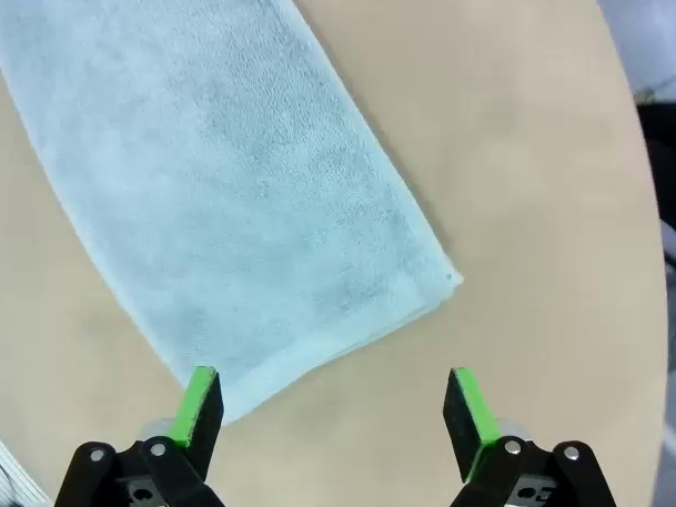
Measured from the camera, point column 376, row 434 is 24.7 centimetres away.
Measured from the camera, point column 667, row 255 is 89.8 centimetres away.
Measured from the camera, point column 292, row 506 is 26.7 centimetres away.
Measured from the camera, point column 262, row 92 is 19.0 centimetres away.
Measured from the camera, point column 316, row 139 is 19.8 centimetres away.
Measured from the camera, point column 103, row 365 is 23.4 centimetres away.
